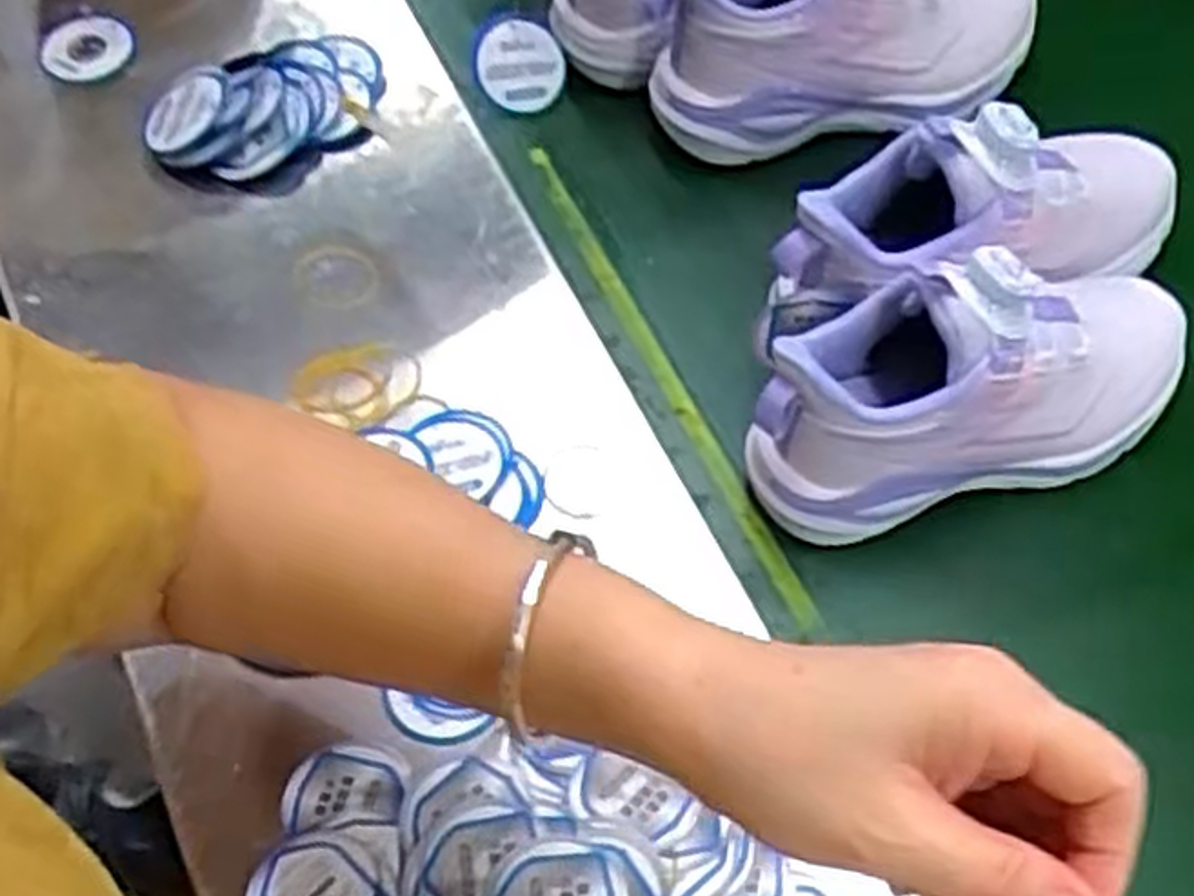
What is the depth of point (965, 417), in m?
0.500
